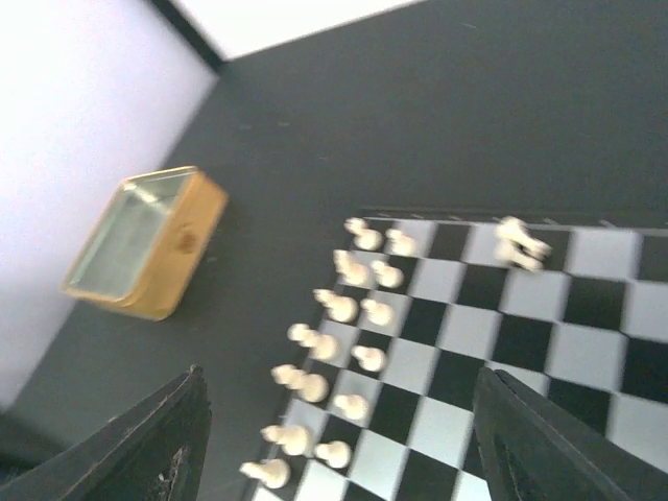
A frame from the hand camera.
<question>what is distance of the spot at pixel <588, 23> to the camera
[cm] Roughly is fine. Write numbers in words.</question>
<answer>Thirty-five centimetres</answer>
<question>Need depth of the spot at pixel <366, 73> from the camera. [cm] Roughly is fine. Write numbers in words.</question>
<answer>Fifty centimetres</answer>
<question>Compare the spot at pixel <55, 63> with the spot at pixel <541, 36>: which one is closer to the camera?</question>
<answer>The spot at pixel <541, 36></answer>
